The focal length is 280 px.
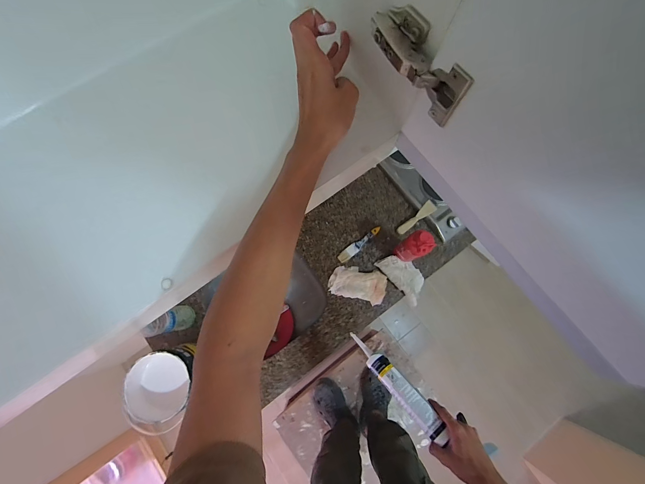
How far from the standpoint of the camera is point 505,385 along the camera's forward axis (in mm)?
1694

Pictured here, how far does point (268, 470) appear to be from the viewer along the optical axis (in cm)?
164.2

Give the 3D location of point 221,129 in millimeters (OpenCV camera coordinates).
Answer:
(-191, -212, 535)

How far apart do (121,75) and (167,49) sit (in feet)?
0.274

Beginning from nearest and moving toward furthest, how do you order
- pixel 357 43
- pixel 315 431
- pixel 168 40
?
pixel 357 43 < pixel 168 40 < pixel 315 431

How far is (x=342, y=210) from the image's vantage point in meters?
1.072

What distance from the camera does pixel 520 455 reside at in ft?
5.148

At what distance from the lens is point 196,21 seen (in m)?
0.461

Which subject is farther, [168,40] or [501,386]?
[501,386]

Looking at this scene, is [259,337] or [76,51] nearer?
[259,337]

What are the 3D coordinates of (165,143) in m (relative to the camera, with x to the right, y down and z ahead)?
(-0.283, -0.179, 0.514)

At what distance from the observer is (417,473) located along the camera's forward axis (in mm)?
704

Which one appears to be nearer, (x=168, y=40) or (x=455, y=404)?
(x=168, y=40)

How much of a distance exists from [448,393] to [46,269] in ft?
6.651

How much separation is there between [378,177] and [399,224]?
20.3cm

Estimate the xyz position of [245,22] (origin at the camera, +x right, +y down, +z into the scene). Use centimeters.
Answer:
(-12.8, -36.3, 47.1)

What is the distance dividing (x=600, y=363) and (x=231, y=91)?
65.5 cm

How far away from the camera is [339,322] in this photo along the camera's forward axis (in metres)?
0.969

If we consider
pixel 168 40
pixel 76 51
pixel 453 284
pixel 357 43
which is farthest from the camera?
pixel 453 284

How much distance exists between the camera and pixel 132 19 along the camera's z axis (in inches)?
16.89

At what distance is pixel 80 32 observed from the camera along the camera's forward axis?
0.402 metres

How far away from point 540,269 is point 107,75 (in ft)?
2.125

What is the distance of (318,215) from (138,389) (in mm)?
754
